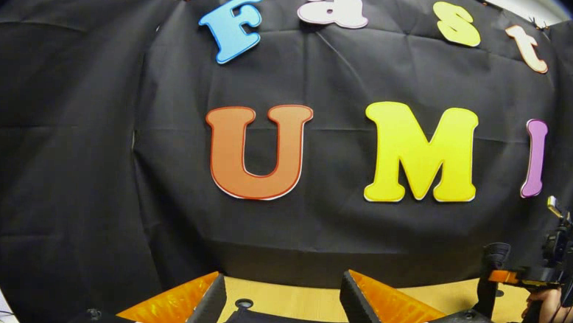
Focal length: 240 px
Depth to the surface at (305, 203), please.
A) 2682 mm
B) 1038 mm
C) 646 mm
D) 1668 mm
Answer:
C)
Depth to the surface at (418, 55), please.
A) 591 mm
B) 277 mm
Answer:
A)
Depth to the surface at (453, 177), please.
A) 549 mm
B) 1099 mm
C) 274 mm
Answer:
A)
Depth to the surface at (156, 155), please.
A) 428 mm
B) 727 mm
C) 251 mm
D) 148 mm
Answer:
B)
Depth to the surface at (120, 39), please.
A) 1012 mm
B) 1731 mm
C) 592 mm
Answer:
C)
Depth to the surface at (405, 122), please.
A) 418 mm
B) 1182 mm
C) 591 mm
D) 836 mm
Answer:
C)
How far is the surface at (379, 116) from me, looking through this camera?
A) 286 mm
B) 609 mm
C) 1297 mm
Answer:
B)
